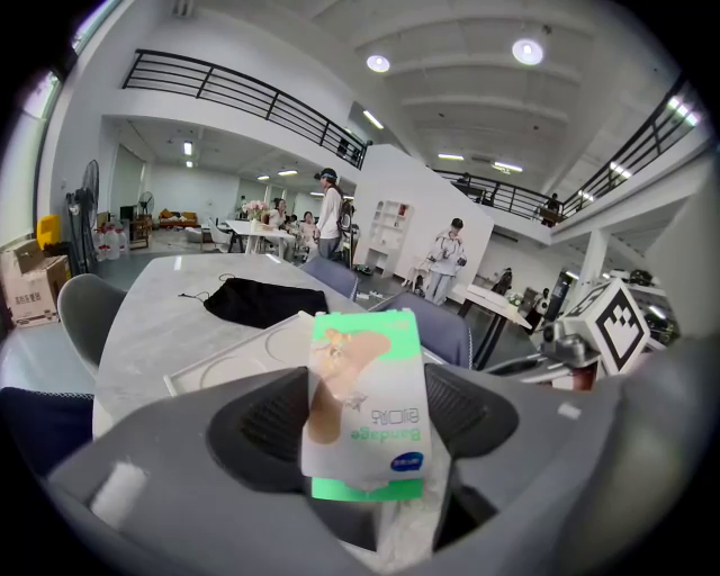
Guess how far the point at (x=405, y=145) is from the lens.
3.81 m
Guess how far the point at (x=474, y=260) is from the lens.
3.36 m
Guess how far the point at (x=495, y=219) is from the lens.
3.67 m
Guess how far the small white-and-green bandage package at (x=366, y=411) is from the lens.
0.08 m
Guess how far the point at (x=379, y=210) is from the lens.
4.06 m
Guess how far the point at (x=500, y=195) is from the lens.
3.51 m
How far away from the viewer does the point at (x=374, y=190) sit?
4.07 m
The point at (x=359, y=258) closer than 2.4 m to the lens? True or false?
False
